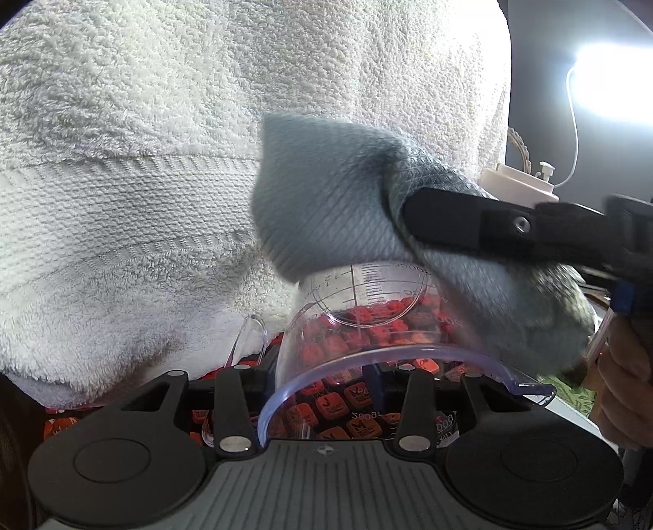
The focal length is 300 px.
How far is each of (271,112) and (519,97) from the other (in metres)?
0.552

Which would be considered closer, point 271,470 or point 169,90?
point 271,470

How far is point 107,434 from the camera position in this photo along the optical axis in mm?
49

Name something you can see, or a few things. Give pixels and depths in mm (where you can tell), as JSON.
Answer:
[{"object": "large white terry towel", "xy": [163, 122], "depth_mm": 115}, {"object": "clear measuring cup", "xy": [367, 309]}, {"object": "pale blue-grey cloth", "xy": [326, 203]}]

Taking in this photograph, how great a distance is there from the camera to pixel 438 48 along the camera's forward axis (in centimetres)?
23.0

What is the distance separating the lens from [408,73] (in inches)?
8.78

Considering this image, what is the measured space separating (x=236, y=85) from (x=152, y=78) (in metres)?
0.056

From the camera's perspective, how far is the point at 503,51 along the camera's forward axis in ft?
1.002

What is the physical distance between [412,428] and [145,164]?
152 mm

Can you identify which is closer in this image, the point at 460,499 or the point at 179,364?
the point at 460,499

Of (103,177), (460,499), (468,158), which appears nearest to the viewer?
(460,499)

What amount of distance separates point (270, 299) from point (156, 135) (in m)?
0.142

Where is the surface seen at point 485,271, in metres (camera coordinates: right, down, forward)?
(0.047, -0.002, 0.084)

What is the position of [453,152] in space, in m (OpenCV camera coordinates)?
(0.137, -0.143, 0.296)

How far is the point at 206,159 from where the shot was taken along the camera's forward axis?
146 millimetres

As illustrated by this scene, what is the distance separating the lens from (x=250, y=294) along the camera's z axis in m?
0.210

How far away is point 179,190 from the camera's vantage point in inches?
5.50

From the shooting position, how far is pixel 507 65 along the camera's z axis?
1.051 ft
